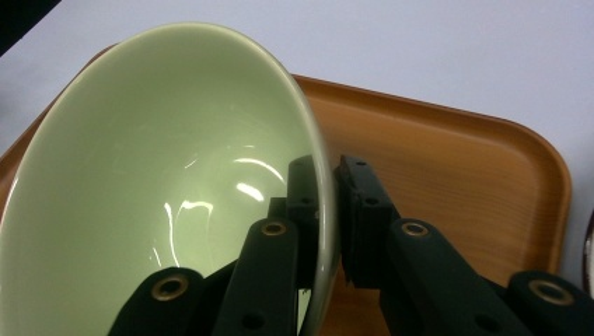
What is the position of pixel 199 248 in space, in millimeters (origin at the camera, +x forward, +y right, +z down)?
(166, -53, 44)

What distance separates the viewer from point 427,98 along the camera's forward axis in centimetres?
19.5

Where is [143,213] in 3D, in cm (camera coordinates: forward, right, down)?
(16.0, -8.1, 2.4)

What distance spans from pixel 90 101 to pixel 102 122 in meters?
0.011

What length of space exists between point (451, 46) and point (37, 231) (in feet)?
0.823

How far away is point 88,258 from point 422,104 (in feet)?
0.622

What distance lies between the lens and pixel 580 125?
0.163 m

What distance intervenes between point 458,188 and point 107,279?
0.582ft

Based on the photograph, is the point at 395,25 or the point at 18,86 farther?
the point at 18,86

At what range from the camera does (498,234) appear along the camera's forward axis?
14.5 centimetres

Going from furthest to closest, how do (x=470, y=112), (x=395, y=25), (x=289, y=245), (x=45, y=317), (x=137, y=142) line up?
(x=395, y=25)
(x=470, y=112)
(x=137, y=142)
(x=45, y=317)
(x=289, y=245)

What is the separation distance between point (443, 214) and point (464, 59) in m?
0.113

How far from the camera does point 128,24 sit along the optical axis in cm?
34.0

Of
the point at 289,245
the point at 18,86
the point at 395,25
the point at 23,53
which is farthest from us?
the point at 23,53

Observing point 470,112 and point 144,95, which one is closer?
point 144,95

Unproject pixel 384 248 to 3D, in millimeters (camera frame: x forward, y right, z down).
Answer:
(70, 20, 19)

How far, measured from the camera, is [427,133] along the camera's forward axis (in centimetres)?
18.0

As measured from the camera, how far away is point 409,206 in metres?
0.163

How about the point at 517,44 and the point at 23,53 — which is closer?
the point at 517,44

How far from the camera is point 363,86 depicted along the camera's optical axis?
0.213m

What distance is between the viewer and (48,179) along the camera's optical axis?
0.122 meters

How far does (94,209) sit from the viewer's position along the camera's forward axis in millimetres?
141

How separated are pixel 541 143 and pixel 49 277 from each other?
0.740ft
